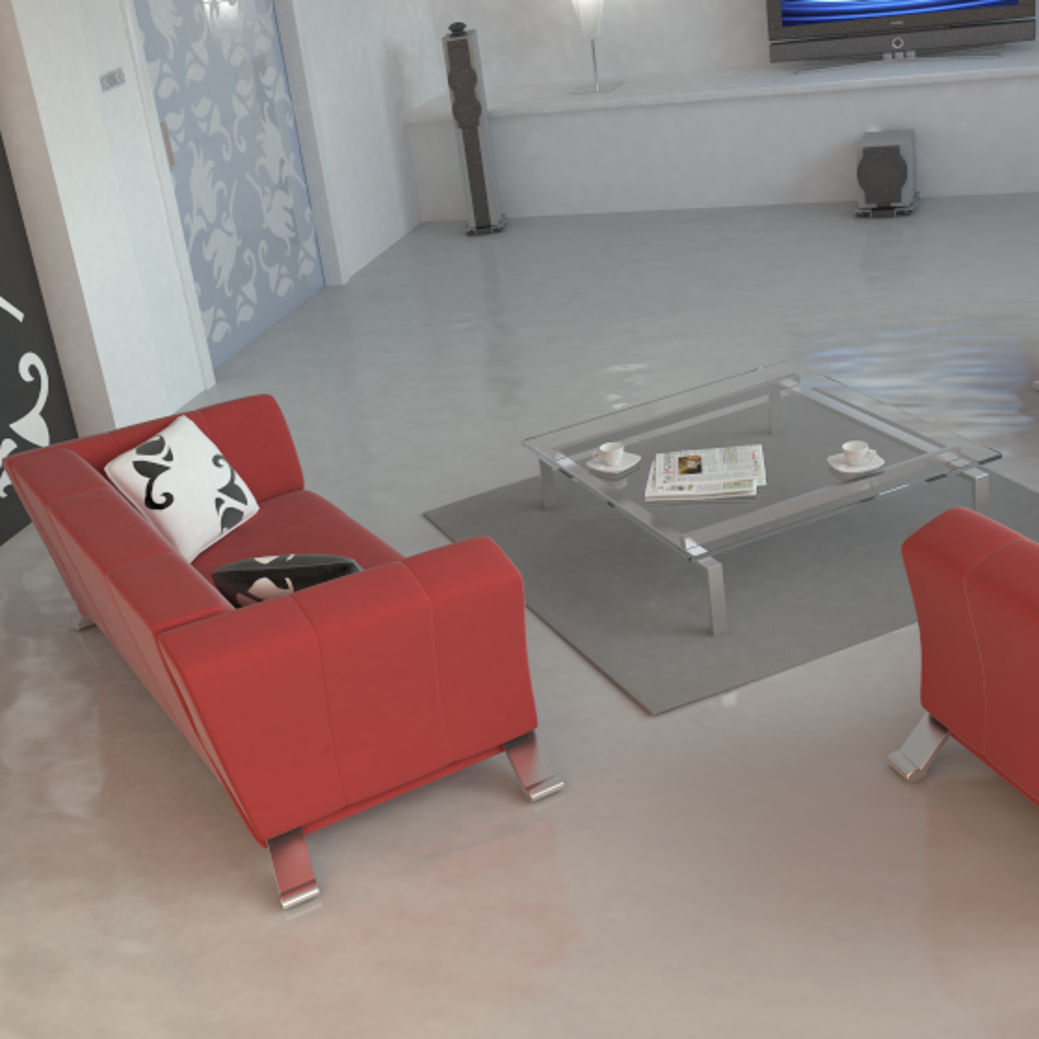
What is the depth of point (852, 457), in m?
5.11
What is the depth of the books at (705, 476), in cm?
526.0
